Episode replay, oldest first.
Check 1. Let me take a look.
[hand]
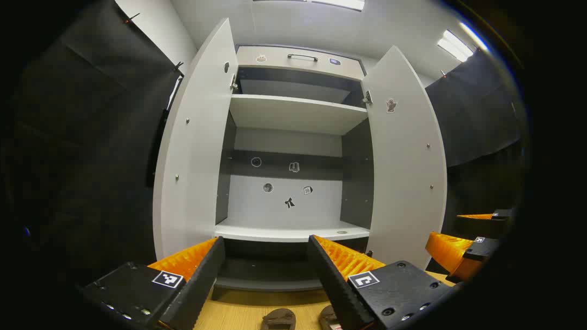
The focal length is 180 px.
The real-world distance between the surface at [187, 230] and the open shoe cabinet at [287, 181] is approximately 49.9 cm.
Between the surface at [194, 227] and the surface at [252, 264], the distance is 41.1 cm.
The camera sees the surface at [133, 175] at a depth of 62.9 cm.
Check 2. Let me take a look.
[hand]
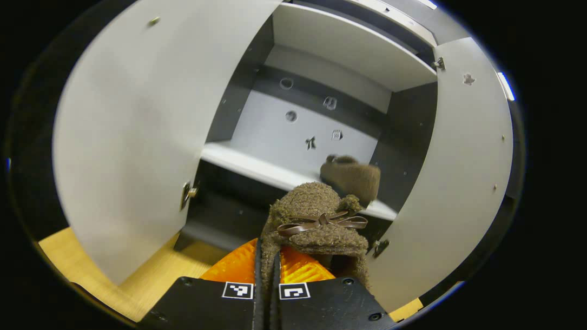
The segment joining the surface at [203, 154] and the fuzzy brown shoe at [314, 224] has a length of 26.1 cm.
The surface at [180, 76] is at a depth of 13.3 cm.
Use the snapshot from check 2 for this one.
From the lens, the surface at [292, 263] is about 9.6 cm away.
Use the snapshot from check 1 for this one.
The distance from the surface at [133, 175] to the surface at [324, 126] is 100.3 cm.
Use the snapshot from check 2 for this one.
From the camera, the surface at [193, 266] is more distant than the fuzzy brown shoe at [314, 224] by 17.7 cm.
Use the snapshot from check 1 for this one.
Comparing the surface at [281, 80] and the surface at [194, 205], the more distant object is the surface at [281, 80].
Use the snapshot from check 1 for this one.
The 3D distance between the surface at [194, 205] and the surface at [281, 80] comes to 62.1 cm.
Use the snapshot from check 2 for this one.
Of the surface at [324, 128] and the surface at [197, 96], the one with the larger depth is the surface at [324, 128].
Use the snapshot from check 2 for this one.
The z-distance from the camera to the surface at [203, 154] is 29.0 cm.
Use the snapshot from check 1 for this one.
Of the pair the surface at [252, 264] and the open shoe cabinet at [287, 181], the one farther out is the open shoe cabinet at [287, 181].
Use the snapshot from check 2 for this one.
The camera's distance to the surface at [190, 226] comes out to 29.7 cm.
